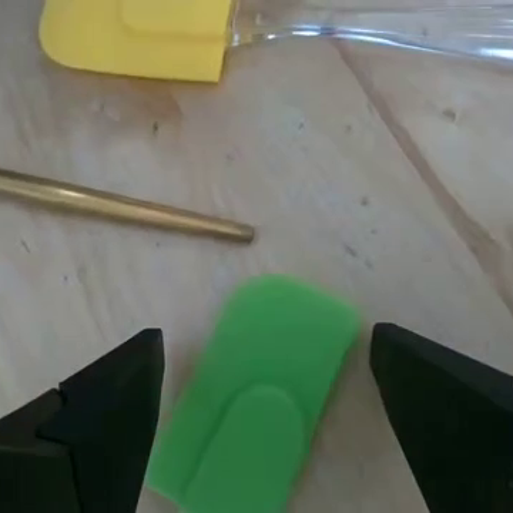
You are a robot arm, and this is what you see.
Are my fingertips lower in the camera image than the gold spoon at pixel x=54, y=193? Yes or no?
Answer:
Yes.
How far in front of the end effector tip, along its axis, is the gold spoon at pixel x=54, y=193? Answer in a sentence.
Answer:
Moving straight along its axis, the tool tip reaches the level of the gold spoon at pixel x=54, y=193 after 2.6 centimetres.
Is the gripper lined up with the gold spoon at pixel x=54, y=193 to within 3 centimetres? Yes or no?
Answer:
no
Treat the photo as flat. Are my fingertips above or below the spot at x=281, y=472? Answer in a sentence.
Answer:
The fingertips appear above the spot at x=281, y=472 in the photo.
